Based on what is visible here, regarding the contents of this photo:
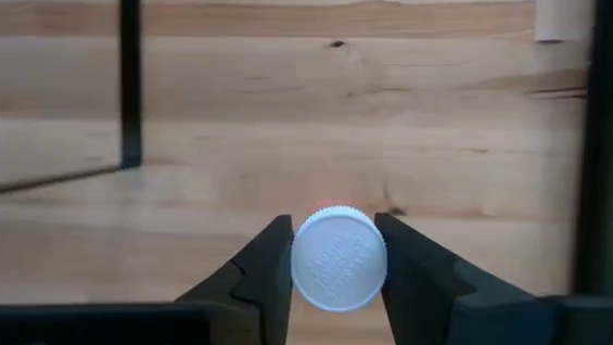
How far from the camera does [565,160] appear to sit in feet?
0.58

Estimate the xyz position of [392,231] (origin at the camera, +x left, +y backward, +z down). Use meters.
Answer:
(-0.022, -0.092, 0.015)

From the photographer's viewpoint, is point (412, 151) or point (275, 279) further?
point (412, 151)

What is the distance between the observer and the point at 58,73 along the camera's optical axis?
18.2 centimetres

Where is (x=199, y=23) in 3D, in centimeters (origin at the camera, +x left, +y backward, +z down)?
(5.5, -17.8, -7.6)

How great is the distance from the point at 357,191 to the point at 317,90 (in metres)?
0.06

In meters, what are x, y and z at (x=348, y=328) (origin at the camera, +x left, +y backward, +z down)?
(-0.023, -0.189, 0.084)

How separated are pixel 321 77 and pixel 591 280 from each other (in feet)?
0.54

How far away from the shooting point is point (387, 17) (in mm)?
174

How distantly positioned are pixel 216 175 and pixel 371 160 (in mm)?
81

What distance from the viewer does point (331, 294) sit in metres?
0.09

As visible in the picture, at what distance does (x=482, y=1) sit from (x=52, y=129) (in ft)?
0.76

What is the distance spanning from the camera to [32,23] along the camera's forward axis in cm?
18.1

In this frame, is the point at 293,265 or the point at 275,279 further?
the point at 293,265

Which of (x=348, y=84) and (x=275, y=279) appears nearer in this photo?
(x=275, y=279)

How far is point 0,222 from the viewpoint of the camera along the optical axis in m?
0.19

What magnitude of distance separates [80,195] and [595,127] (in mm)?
264

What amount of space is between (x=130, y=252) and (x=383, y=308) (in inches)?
5.51

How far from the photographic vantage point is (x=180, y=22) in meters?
0.18

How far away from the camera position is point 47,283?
7.59 inches

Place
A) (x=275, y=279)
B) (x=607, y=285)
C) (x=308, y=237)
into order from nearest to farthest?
(x=275, y=279), (x=308, y=237), (x=607, y=285)

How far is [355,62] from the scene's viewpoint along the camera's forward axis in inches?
6.96

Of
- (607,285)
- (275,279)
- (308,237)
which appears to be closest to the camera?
(275,279)
